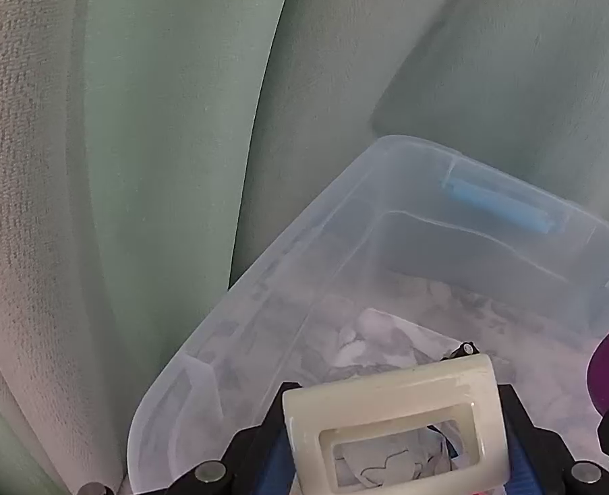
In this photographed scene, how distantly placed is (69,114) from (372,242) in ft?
0.815

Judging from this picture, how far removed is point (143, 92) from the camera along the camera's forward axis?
181 mm

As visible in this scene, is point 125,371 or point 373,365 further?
point 373,365

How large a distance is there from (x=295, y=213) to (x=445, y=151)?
0.125 metres

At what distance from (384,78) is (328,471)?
26.5cm

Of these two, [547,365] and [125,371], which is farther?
[547,365]

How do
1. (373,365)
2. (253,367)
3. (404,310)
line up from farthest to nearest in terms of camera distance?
1. (404,310)
2. (373,365)
3. (253,367)

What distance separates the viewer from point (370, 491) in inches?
3.62

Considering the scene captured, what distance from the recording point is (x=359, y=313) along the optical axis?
367mm

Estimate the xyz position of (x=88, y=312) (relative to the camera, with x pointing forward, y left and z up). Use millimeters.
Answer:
(199, 117, -31)

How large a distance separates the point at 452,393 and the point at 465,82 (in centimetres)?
27.3

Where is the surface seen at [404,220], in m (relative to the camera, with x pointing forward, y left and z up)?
(0.321, -0.079, 0.022)

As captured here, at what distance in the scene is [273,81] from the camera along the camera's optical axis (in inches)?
10.68

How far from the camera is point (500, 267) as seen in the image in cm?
31.0

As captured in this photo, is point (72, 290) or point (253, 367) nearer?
point (253, 367)

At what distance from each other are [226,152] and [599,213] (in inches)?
11.84

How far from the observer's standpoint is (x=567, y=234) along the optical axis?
270 millimetres

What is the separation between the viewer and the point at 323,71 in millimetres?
265

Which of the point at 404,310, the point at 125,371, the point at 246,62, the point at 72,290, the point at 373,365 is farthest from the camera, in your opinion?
the point at 404,310

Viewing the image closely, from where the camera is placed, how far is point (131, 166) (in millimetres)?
201

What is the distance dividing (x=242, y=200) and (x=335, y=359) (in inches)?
5.73

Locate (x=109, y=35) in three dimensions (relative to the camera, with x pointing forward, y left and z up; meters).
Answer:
(0.149, 0.089, 0.092)

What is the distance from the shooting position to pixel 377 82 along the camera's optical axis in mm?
281
